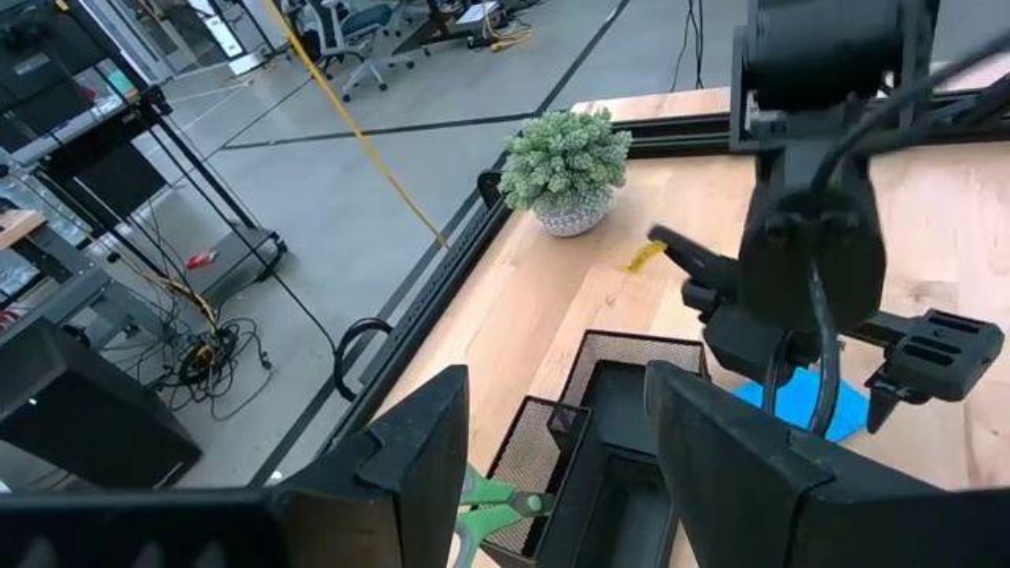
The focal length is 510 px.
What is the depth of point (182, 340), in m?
2.514
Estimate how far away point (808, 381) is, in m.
0.395
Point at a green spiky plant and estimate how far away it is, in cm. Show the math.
Pixel: (565, 163)
Endpoints: (505, 165), (625, 158)
Apparent span = sqrt((625 - 505)^2 + (165 - 158)^2) = 120 px
True span ≈ 13.7 cm
Distance from the camera = focal length * true span / apparent span = 510 * 13.7 / 120 = 58.2 cm
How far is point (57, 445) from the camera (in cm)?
164.4
